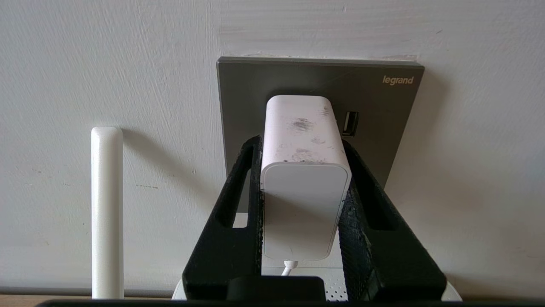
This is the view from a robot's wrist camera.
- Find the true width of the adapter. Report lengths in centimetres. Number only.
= 3.0
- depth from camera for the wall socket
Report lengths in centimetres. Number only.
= 12.6
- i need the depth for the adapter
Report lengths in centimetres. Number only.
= 9.2
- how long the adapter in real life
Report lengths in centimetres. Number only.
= 7.2
